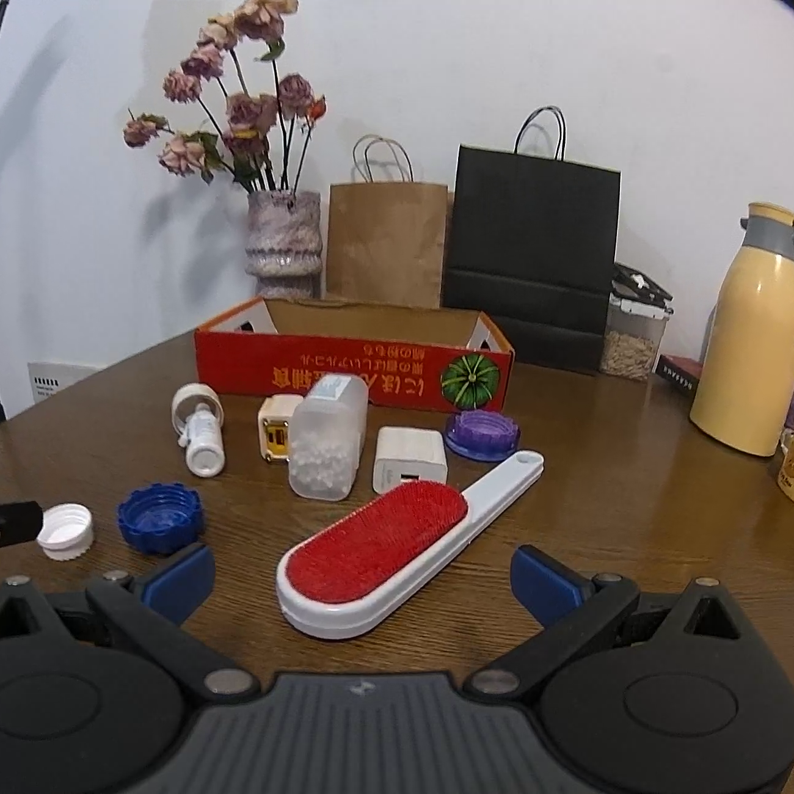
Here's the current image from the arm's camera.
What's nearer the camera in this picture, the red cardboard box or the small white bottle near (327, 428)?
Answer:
small white bottle
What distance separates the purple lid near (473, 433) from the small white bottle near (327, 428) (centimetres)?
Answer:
13.8
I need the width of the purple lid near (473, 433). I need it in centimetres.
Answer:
6.4
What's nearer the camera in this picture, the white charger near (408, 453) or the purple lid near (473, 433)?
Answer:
white charger
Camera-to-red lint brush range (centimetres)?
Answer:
20.6
